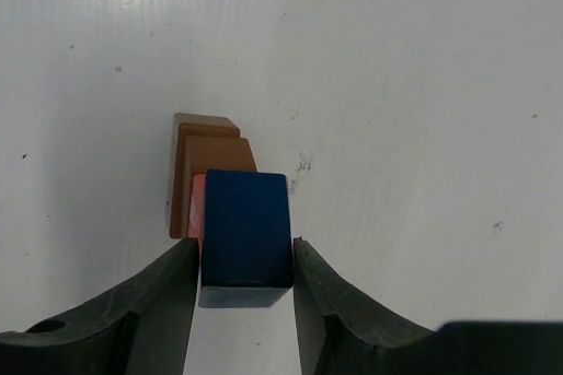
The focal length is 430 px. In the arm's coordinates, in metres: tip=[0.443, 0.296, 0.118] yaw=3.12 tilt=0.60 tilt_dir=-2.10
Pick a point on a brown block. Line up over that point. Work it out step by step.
Brown block: at (188, 125)
Where the gripper would land: (243, 248)
Offset right in the image ≈ -0.007 m
Offset up in the image ≈ 0.029 m
Image right, in the arm's axes = (cos(yaw), sin(yaw)) = (cos(3.12), sin(3.12)) = (-1.000, 0.022)
Image up, in the arm's axes = (-sin(yaw), cos(yaw)) = (-0.022, -1.000)
Move = offset right * image right + offset up * image up = -0.007 * (-1.000, 0.022) + 0.029 * (-0.022, -1.000) = (0.006, -0.029) m
Goal = tip + move = (0.443, 0.296) + (0.006, -0.029) = (0.449, 0.267) m
Distance to move = sqrt(0.006^2 + (-0.029)^2) = 0.030 m
Lined up to begin with (within 0.02 m)? 0.030 >= 0.02, so no
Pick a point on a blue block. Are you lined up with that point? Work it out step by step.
Blue block: at (246, 245)
Where the gripper would land: (243, 248)
Offset right in the image ≈ -0.001 m
Offset up in the image ≈ 0.004 m
Image right, in the arm's axes = (cos(yaw), sin(yaw)) = (cos(3.12), sin(3.12)) = (-1.000, 0.022)
Image up, in the arm's axes = (-sin(yaw), cos(yaw)) = (-0.022, -1.000)
Move = offset right * image right + offset up * image up = -0.001 * (-1.000, 0.022) + 0.004 * (-0.022, -1.000) = (0.001, -0.004) m
Goal = tip + move = (0.443, 0.296) + (0.001, -0.004) = (0.444, 0.292) m
Distance to move = sqrt(0.001^2 + (-0.004)^2) = 0.004 m
Lined up (within 0.02 m)? 0.004 < 0.02, so yes
